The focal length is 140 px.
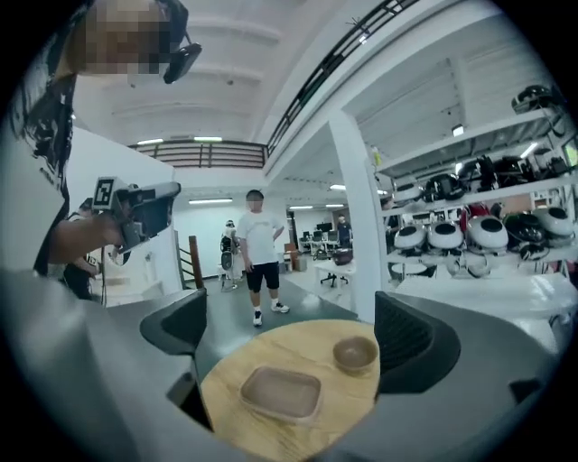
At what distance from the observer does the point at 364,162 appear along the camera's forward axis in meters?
1.21

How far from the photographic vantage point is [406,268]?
1.49 metres

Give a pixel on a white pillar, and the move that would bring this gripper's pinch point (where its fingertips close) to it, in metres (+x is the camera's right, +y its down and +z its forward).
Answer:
(363, 226), offset (0.749, -0.095, 1.159)

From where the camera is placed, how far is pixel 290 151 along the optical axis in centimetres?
225.8

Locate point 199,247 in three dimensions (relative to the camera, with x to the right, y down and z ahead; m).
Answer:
(-2.799, 0.547, 3.827)

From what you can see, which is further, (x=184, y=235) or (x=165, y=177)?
(x=184, y=235)

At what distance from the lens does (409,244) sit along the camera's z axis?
0.94 metres

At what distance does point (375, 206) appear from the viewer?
119.7 cm

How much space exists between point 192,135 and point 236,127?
85.67 inches

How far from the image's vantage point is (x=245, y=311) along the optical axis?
1914mm

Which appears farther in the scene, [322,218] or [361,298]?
[322,218]

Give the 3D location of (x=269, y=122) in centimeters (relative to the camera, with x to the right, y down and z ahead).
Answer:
(-84.5, -475.1, 509.0)

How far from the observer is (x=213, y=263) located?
3.98 m

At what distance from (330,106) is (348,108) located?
23.3 centimetres

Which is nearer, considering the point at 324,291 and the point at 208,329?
the point at 208,329

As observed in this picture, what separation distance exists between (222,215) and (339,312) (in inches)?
163.36

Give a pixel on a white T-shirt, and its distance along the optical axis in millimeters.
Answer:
(257, 248), 1647 millimeters

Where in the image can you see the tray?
[280,392]

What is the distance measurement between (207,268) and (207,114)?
6.12 m

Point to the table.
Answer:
(271,433)

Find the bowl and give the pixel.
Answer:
(355, 354)

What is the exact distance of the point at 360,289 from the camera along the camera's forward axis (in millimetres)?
1313
